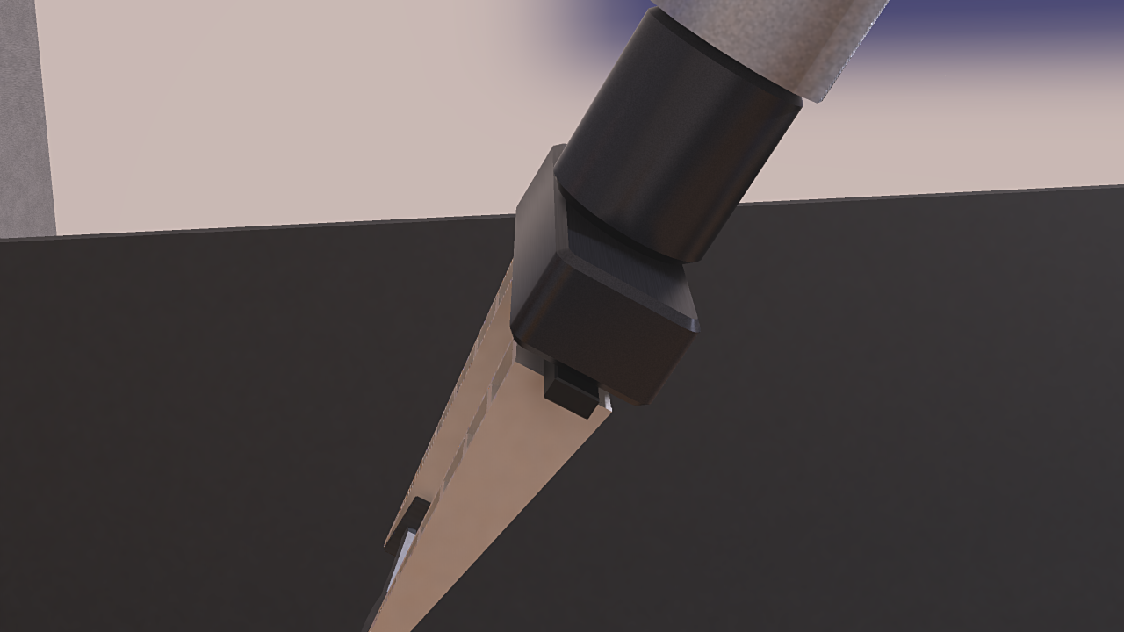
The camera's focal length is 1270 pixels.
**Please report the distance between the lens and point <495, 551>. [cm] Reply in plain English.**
It's about 82.3cm away.

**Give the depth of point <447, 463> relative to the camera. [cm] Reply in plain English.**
Its depth is about 38.0cm.

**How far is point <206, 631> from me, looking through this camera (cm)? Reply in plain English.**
The camera is 78.3cm from point <206, 631>.

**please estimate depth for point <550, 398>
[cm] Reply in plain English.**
28.8cm from the camera.

